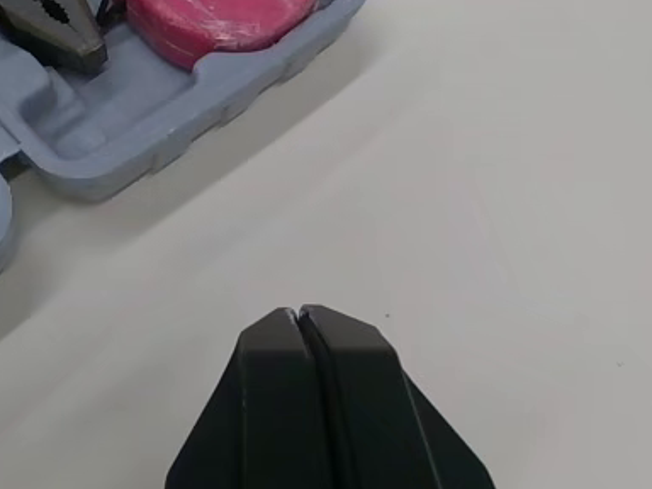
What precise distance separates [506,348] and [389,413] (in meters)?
0.13

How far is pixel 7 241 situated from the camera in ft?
0.50

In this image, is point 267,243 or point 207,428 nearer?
point 207,428

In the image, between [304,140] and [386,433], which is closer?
[386,433]

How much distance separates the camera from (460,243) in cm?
19.8

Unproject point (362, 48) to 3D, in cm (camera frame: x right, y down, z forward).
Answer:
(1.2, -6.3, 21.9)

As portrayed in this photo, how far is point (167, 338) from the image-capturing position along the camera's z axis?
16.5 centimetres

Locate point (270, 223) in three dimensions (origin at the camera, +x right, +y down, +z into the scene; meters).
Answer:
(-0.015, -0.006, 0.186)

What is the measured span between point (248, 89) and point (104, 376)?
0.292 ft

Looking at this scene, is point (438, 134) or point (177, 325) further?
point (438, 134)

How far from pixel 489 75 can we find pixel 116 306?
0.14 meters

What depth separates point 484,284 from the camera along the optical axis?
195 mm

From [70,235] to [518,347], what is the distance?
126 mm

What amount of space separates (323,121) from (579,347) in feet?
0.32

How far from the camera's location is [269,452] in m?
0.06

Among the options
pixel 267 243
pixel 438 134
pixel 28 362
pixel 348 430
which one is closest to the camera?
pixel 348 430

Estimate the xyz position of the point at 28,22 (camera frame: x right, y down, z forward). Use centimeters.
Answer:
(-8.2, -6.1, 17.6)

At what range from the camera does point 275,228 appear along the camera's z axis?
18.5 centimetres

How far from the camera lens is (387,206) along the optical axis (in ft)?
0.65

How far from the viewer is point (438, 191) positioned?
20.4 cm

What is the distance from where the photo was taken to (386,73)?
21.7cm

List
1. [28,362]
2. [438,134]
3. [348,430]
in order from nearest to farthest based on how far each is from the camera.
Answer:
1. [348,430]
2. [28,362]
3. [438,134]
